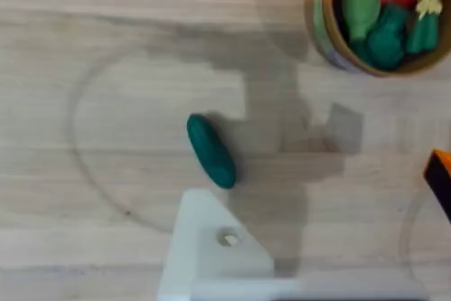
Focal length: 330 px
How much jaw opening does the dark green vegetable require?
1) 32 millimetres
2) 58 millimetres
1)
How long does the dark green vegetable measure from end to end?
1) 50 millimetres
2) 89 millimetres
2)
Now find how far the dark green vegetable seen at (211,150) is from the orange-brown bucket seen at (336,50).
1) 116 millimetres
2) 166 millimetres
2)
